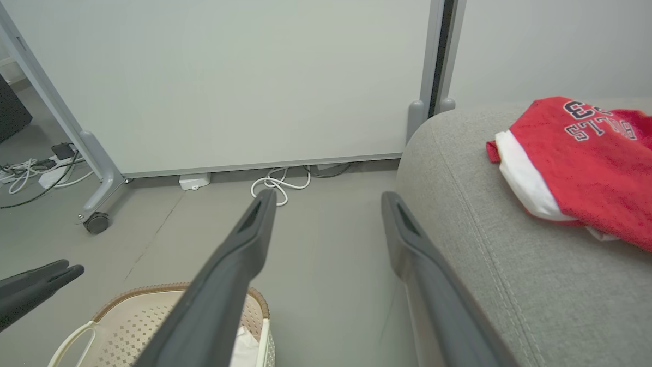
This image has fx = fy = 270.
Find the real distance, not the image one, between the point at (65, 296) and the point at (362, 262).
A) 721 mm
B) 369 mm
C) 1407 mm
A
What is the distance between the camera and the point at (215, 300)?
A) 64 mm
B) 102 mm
A
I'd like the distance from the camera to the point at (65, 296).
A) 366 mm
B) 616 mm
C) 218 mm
B
